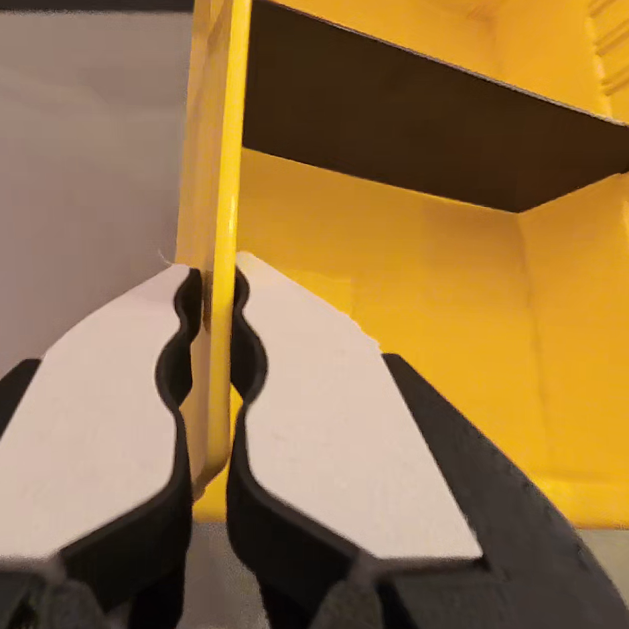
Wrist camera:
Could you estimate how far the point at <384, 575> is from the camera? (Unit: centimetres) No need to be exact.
Approximately 6 cm.

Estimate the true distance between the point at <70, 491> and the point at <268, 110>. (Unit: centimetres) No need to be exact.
Roughly 17 cm.

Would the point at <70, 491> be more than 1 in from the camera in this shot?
yes

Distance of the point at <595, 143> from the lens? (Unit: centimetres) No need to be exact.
The camera is 24 cm from the point at <595, 143>.

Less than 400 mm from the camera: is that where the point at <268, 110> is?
yes

